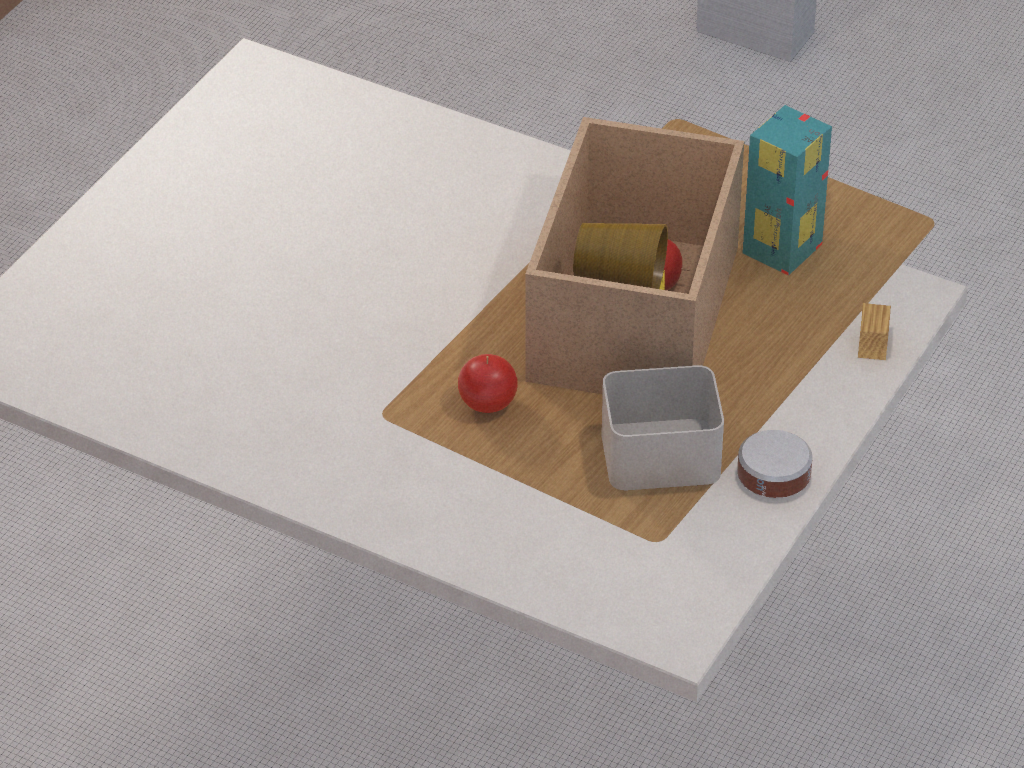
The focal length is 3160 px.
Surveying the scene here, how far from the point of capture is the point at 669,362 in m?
3.686

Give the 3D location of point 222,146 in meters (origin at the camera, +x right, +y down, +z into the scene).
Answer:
(-0.374, -0.307, 4.090)

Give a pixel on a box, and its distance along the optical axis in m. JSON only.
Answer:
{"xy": [786, 189], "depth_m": 3.816}

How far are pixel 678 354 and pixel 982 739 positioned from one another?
992 mm

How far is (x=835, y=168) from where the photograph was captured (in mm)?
5292

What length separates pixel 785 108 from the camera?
384.0 centimetres

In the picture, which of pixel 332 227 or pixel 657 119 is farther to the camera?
pixel 657 119

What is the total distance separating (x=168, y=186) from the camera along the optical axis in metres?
4.031

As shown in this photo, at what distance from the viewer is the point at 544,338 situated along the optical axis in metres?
3.708

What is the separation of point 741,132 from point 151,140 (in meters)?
1.530

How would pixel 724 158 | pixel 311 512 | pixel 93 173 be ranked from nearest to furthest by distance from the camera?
pixel 311 512 → pixel 724 158 → pixel 93 173

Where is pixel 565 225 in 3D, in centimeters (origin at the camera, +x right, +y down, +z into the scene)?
(6.4, -19.1, 380.3)

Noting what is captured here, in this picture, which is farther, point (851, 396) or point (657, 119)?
point (657, 119)

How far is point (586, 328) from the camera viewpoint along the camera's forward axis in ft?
12.078

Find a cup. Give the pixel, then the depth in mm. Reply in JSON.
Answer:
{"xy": [622, 253], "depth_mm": 3684}

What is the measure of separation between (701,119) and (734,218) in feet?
5.104

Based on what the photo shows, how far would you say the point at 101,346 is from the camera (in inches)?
150.02

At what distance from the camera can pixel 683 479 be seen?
3.626 meters

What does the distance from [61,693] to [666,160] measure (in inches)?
48.50
